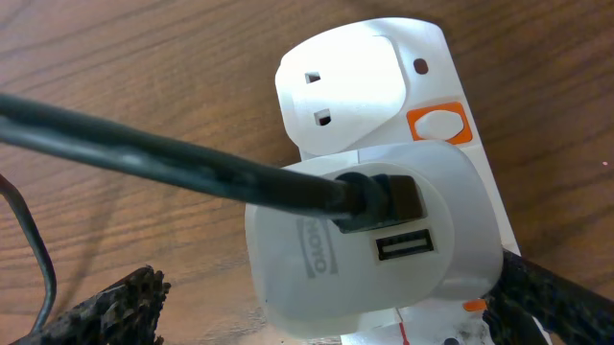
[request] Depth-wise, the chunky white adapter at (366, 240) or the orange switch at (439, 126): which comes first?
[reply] I'd say the chunky white adapter.
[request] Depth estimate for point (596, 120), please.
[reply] The depth is 119 mm.
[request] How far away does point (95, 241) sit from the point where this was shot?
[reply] I'd say 180 mm.
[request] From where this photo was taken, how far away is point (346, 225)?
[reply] The depth is 48 mm.
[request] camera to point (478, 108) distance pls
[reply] It's 131 mm away.
